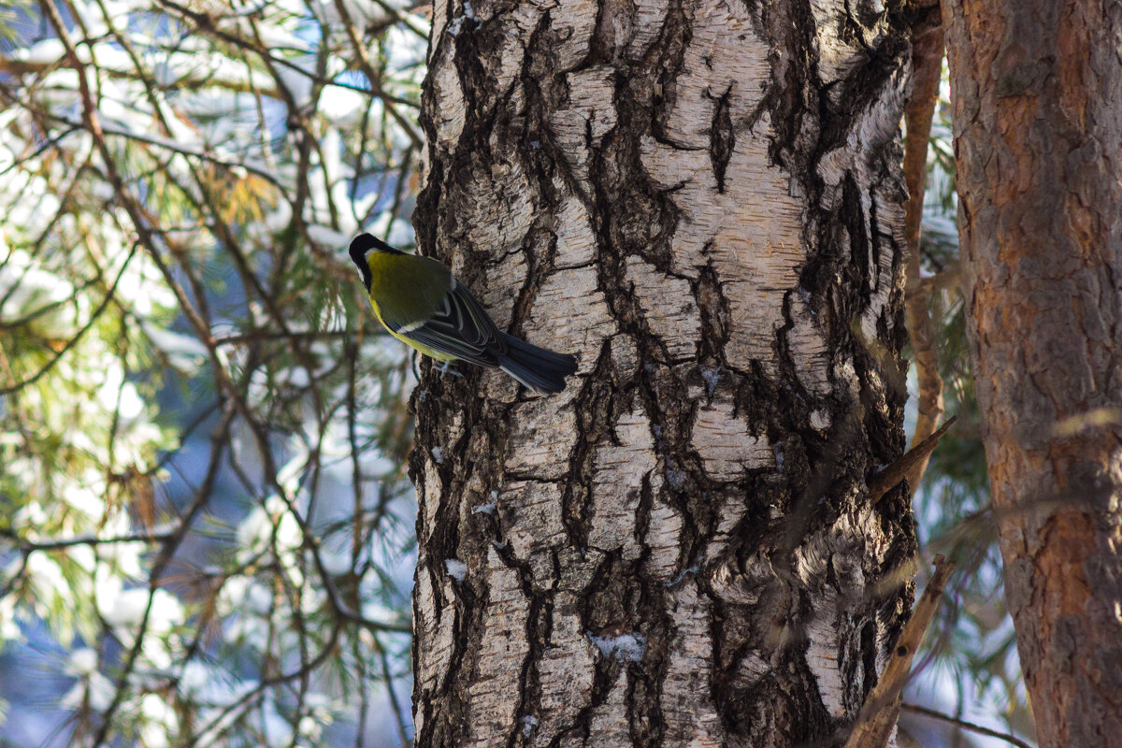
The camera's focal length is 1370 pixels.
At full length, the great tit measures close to 5.1 in.
